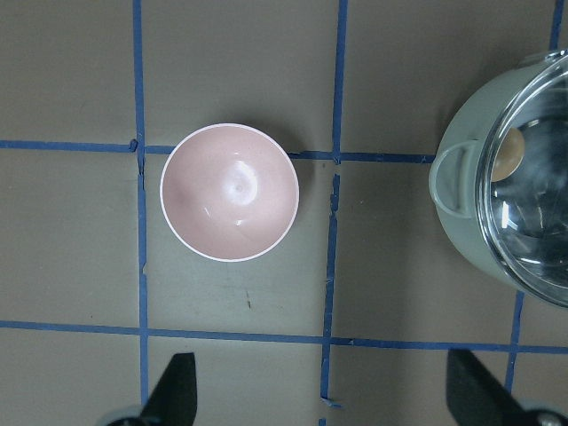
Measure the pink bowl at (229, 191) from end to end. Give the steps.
Real size ≈ 14.7 cm
Endpoints: (229, 123), (229, 261)
Apparent size = 261 − 123 = 138 px
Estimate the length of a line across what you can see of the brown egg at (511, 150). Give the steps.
Real size ≈ 5.6 cm
Endpoints: (496, 181), (521, 132)
Apparent size = √((521 − 496)² + (181 − 132)²) = 55 px
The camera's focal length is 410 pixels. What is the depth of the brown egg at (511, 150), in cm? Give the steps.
Distance = focal length × real size / apparent size = 410 × 5.6 / 55 = 41.7 cm
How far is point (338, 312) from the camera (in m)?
0.53
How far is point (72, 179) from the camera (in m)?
0.51
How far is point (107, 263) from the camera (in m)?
0.52
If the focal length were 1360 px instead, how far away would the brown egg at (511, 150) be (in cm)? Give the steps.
Distance = focal length × real size / apparent size = 1360 × 5.6 / 55 = 138.5 cm
